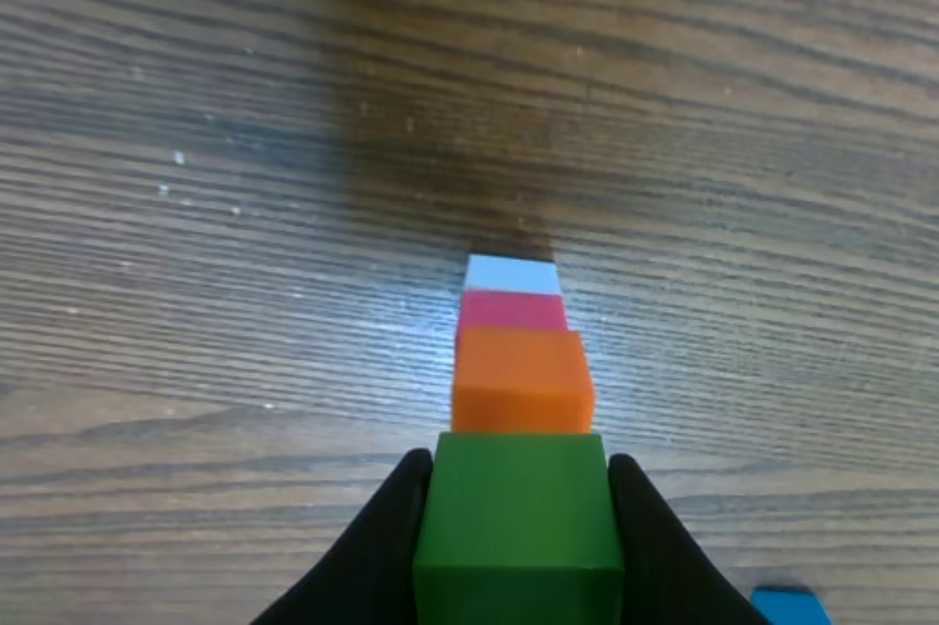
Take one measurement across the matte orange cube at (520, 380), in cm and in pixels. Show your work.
Real size ≈ 2.5 cm
Endpoints: (455, 380), (590, 380)
Size in the image = 590 − 455 = 135 px
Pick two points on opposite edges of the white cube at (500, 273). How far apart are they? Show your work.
Real size ≈ 2.6 cm
Endpoints: (467, 271), (558, 277)
Size in the image = √((558 − 467)² + (277 − 271)²) = 91 px
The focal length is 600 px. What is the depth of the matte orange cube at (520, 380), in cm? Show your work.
Distance from the camera = focal length × real size ÷ size in the image = 600 × 2.5 ÷ 135 = 11.1 cm
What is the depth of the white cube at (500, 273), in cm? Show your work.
Distance from the camera = focal length × real size ÷ size in the image = 600 × 2.6 ÷ 91 = 17.1 cm
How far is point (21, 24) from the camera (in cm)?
15.4
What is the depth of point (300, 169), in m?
0.168
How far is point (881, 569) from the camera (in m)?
0.224
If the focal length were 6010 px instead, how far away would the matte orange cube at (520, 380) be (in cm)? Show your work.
Distance from the camera = focal length × real size ÷ size in the image = 6010 × 2.5 ÷ 135 = 111.3 cm
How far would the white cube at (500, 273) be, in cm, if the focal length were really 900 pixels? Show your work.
Distance from the camera = focal length × real size ÷ size in the image = 900 × 2.6 ÷ 91 = 25.7 cm
